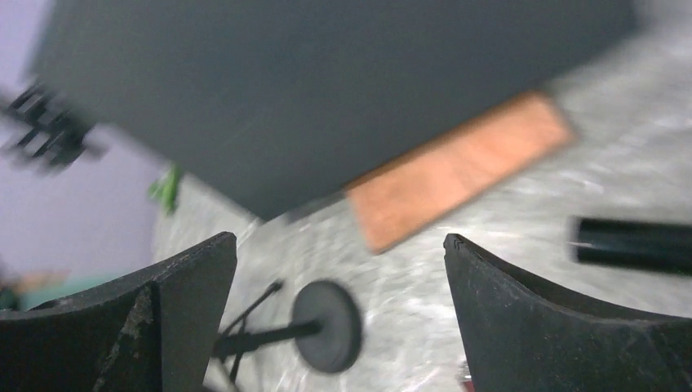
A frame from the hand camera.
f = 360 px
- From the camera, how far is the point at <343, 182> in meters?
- Somewhere near 0.402 m.
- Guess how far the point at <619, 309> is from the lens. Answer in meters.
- About 0.071 m.
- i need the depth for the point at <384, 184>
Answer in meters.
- Around 0.385 m.
